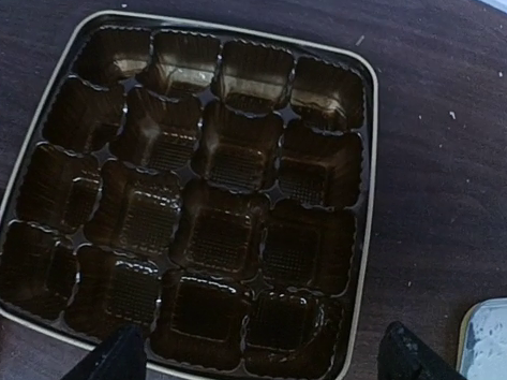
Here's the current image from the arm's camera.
Please estimate how far the tray near <189, 201> lies ahead of the gripper tips along its pointing axis. 3.8 inches
How far is the tray near <189, 201> laterally from where the fingertips are? left 1.4 inches
